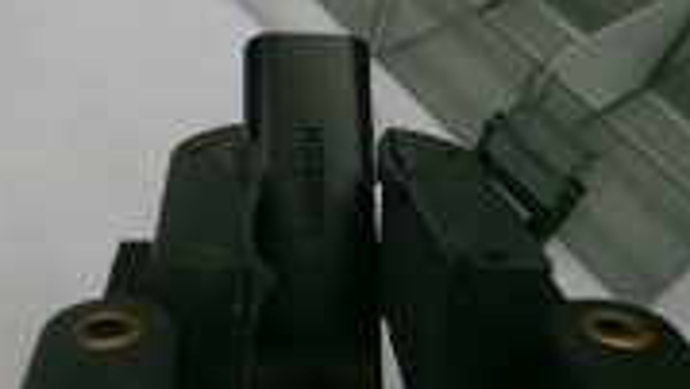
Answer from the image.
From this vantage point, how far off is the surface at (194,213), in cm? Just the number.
7.8
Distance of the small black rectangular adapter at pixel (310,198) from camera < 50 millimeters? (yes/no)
no
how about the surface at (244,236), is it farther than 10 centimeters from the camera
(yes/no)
no
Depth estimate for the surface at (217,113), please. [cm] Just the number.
21.9
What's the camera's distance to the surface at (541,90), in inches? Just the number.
7.4
